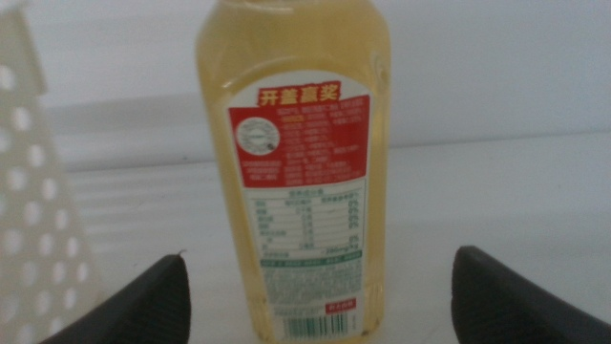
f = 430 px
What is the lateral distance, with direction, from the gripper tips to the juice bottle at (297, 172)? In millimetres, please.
Left by 7 mm
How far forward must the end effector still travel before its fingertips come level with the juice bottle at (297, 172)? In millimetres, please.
About 27 mm
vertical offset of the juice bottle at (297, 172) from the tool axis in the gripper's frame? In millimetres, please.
Up by 21 mm
